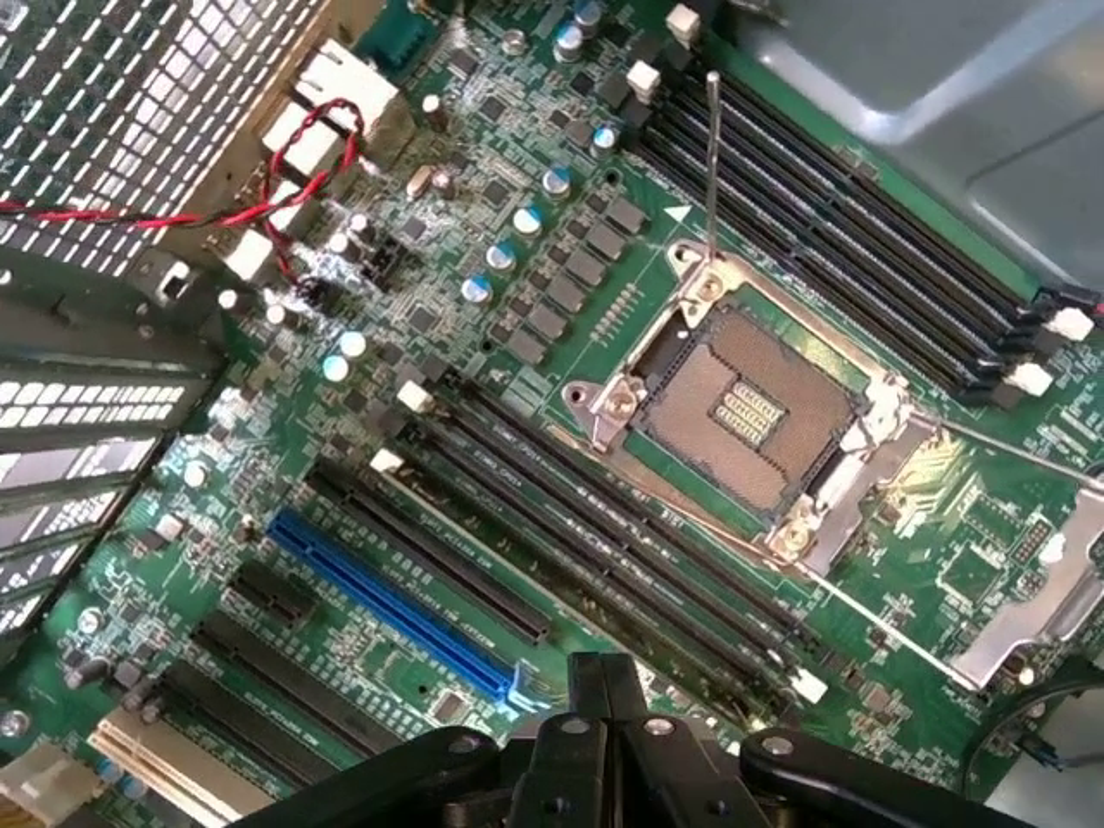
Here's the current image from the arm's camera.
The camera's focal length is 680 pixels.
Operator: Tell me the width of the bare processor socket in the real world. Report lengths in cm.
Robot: about 5.8 cm
